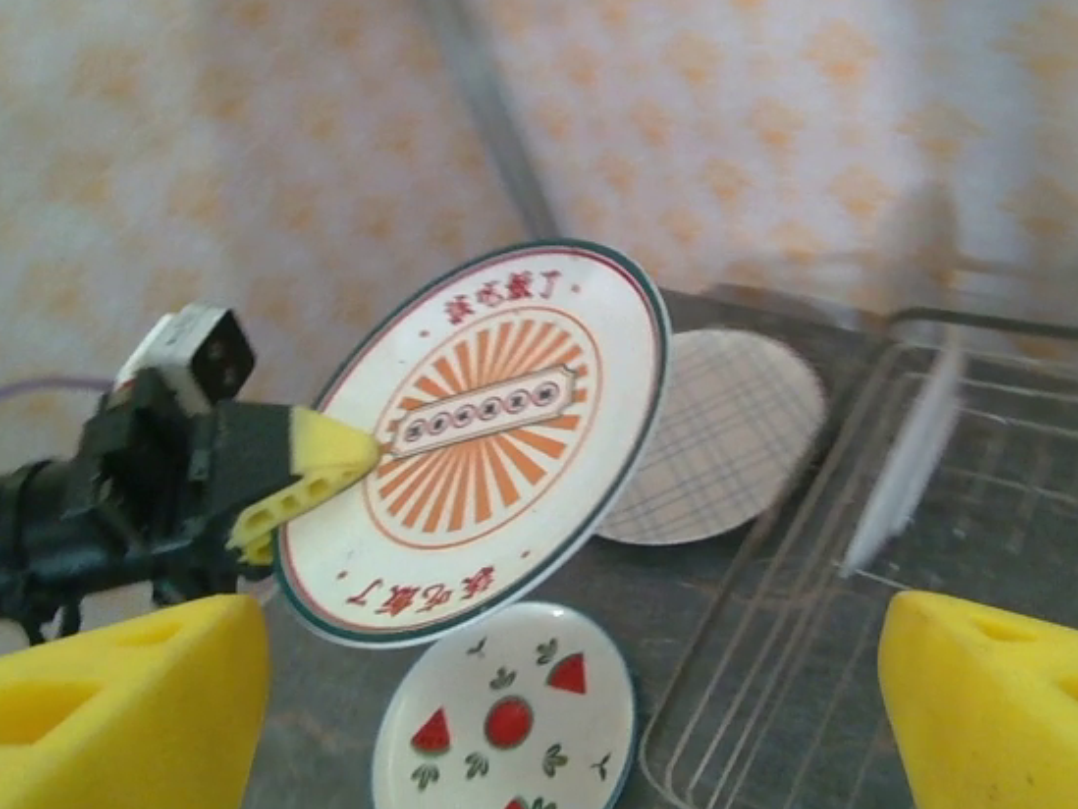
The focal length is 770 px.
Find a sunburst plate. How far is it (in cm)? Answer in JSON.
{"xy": [476, 436], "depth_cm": 30.2}
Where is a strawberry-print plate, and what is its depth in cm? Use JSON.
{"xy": [505, 731], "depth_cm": 56.1}
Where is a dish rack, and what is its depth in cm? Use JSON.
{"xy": [1055, 505], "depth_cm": 54.8}
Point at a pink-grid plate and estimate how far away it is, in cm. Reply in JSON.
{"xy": [721, 436], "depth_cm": 68.0}
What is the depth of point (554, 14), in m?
0.756
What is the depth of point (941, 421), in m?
0.466
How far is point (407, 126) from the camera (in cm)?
84.3
